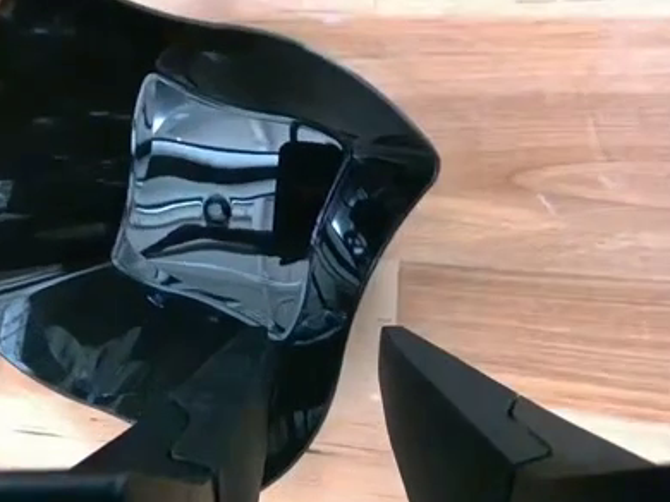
**Where's the wavy-edged plate located at (217, 215) relative to the claw, left or right?**
left

**How far in front of the end effector tip, along its axis, is the wavy-edged plate located at (217, 215) in inches?**
0.9 inches

